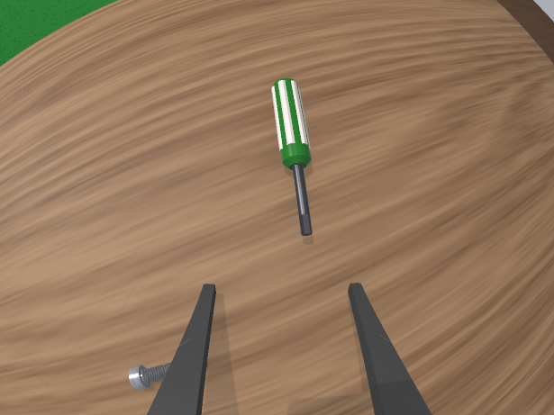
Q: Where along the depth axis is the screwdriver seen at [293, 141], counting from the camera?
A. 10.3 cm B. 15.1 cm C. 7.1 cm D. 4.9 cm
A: B
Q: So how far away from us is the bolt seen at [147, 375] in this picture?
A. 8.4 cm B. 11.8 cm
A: B
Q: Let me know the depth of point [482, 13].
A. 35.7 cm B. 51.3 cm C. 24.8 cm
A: C
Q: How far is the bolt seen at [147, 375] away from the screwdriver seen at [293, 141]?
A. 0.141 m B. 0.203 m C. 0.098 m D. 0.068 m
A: A
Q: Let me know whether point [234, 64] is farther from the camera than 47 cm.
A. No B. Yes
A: A
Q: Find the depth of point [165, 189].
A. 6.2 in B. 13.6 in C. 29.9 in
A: A
